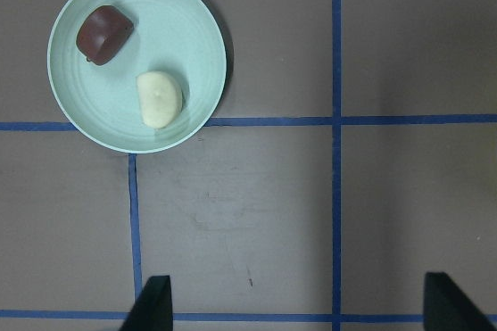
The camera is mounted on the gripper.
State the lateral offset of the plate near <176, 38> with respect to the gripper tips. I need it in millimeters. 114 millimeters to the left to line up with the plate near <176, 38>.
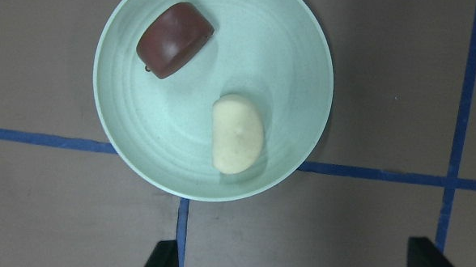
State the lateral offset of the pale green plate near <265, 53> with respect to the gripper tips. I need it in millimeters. 10 millimeters to the left to line up with the pale green plate near <265, 53>.
